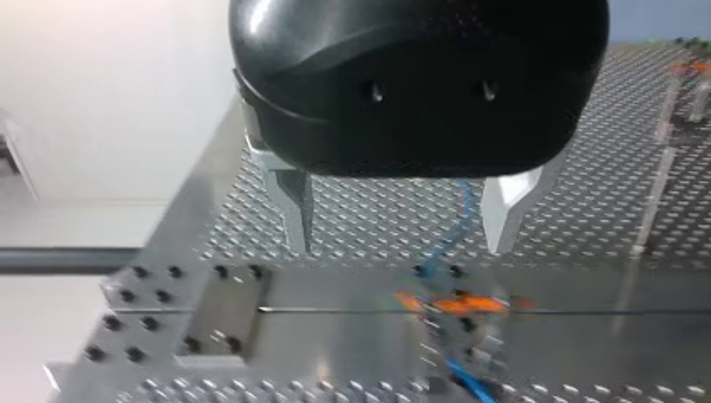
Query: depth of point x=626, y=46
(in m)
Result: About 0.933 m
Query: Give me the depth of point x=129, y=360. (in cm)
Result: About 36.8 cm
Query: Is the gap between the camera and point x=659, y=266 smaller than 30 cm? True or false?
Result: False
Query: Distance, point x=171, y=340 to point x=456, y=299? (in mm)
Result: About 221 mm
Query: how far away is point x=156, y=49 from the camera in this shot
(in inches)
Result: About 58.5 in
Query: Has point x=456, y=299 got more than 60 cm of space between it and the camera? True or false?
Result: False
